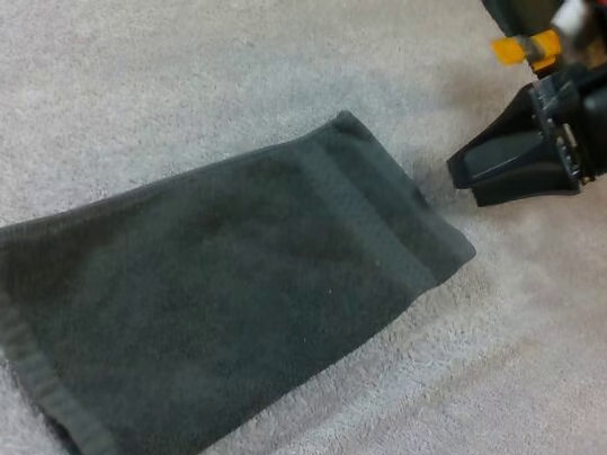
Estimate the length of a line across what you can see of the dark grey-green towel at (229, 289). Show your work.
Real span ≈ 13.8 cm
Endpoints: (158, 183), (294, 386)
Span in pixels = √((294 − 158)² + (386 − 183)²) = 244 px
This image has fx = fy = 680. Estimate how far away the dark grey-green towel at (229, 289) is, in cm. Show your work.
Depth = focal length × real span / span in pixels = 680 × 13.8 / 244 = 38.5 cm
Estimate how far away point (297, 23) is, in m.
0.50
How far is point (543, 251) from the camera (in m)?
0.53
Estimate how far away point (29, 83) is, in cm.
37.6
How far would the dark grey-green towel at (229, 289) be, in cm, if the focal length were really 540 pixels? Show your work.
Depth = focal length × real span / span in pixels = 540 × 13.8 / 244 = 30.5 cm
